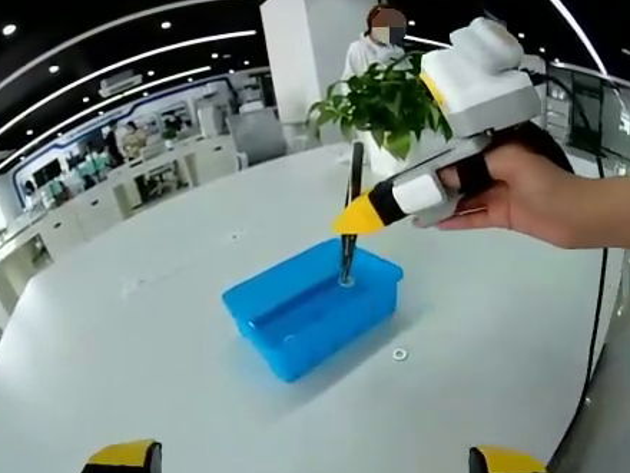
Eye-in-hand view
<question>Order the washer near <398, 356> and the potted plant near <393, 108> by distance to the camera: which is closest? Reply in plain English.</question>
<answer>Looking at the washer near <398, 356> and the potted plant near <393, 108>, what sits nearer the lens is the washer.</answer>
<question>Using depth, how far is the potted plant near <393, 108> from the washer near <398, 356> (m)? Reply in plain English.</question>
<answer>The straight-line distance between the potted plant near <393, 108> and the washer near <398, 356> is 0.518 metres.</answer>
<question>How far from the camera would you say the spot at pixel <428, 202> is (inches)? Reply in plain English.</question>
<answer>Along the camera's viewing axis, the spot at pixel <428, 202> is 7.5 inches out.</answer>
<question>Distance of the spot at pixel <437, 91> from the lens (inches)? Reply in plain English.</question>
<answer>The spot at pixel <437, 91> appears at a camera distance of 7.0 inches.</answer>
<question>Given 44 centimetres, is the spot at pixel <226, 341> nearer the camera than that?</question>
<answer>yes</answer>
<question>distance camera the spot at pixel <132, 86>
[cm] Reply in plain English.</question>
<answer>The camera is separated from the spot at pixel <132, 86> by 371.6 centimetres.</answer>
